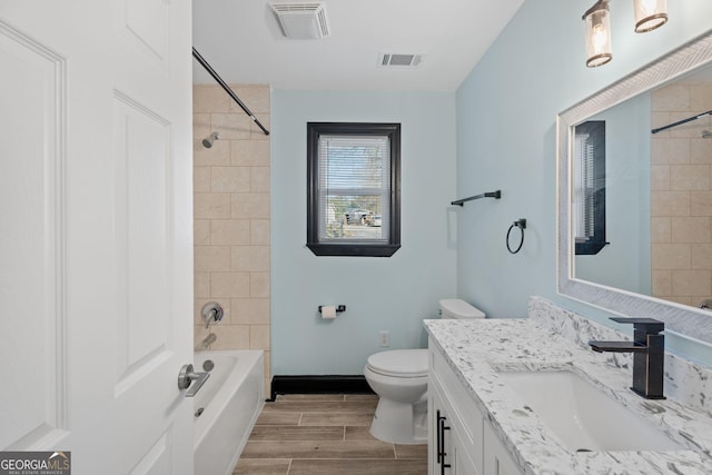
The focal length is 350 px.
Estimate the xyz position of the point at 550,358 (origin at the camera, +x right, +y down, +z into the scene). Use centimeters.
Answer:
(61, 38, 111)

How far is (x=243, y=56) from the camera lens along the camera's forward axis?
2211 mm

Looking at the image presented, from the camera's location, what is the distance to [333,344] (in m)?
2.74

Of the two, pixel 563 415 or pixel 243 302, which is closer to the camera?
pixel 563 415

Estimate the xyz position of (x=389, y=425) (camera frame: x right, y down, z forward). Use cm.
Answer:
(20, 113, 211)

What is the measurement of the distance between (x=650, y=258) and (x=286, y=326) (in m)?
2.29

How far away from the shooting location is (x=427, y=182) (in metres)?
2.75

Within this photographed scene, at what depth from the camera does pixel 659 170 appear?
3.13ft

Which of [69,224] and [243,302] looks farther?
[243,302]

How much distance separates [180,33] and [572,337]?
1582mm

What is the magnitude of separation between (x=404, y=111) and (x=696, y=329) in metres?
2.28

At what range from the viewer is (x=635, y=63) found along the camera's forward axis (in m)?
1.03

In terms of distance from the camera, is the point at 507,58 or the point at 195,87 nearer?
the point at 507,58

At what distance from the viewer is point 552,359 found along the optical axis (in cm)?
110

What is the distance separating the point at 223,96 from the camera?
2.62 m

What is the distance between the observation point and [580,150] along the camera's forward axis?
1295 mm

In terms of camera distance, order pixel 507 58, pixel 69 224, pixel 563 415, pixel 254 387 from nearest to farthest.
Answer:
pixel 69 224 → pixel 563 415 → pixel 507 58 → pixel 254 387

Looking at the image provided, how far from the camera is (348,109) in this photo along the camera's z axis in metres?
2.73

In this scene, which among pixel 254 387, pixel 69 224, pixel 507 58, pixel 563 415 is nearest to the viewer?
pixel 69 224

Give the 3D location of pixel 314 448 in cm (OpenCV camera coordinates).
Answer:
(-24, 121, 201)

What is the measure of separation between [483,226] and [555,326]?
940 millimetres

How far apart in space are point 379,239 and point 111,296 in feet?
7.29

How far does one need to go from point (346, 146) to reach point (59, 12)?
229cm
